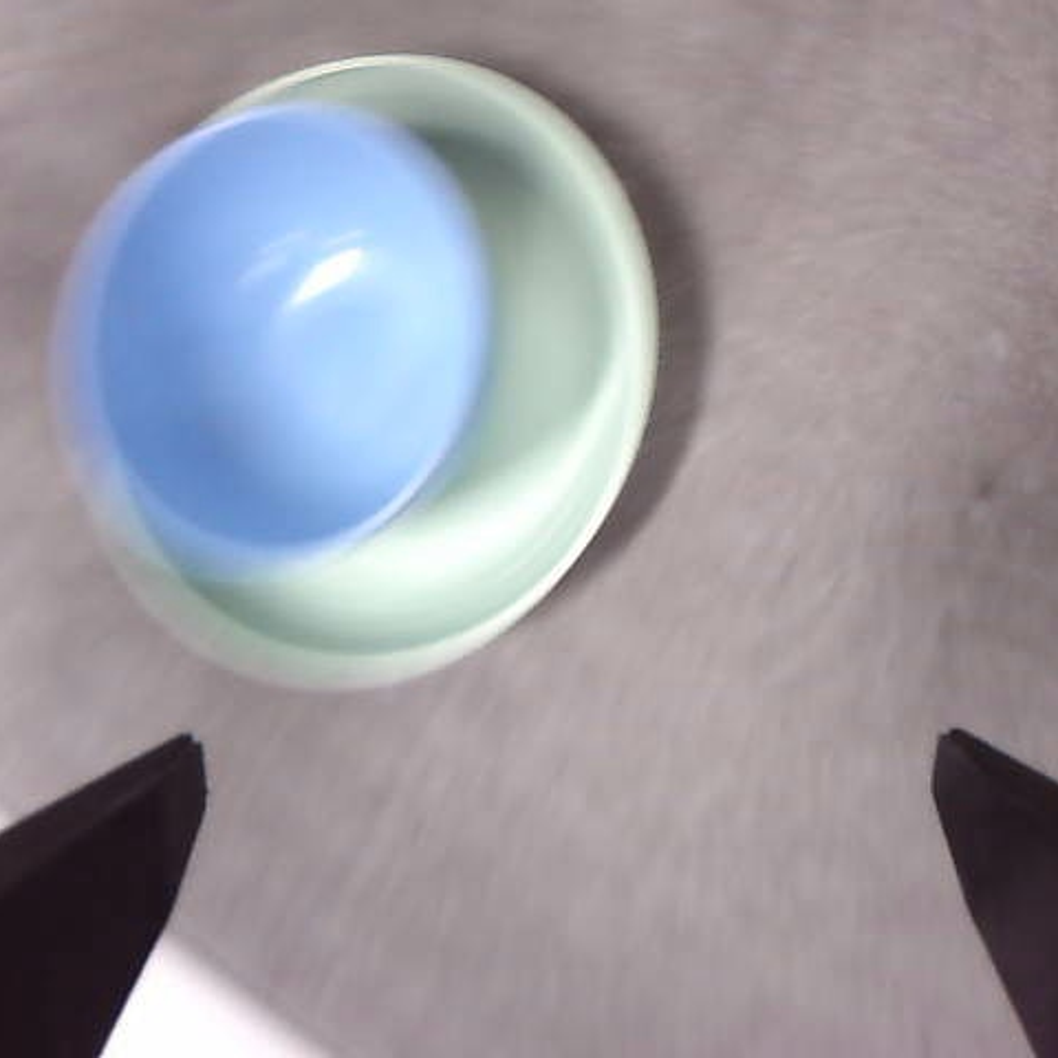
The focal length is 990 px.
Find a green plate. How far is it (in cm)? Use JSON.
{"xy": [382, 611], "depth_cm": 32.1}
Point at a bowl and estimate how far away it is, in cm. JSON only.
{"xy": [274, 329], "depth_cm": 33.6}
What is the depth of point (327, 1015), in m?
0.326
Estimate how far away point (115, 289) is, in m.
0.310
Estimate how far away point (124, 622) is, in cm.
36.4
